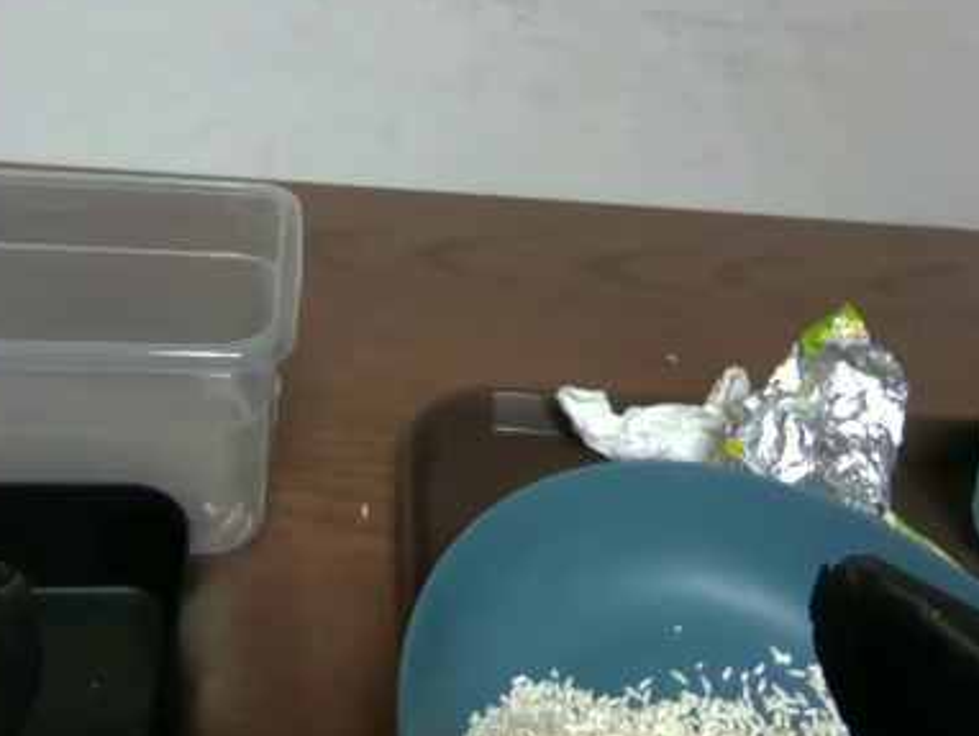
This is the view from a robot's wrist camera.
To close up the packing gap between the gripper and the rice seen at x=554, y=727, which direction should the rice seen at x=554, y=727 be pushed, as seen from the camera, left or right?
left
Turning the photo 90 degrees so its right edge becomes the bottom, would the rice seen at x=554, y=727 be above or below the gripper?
below
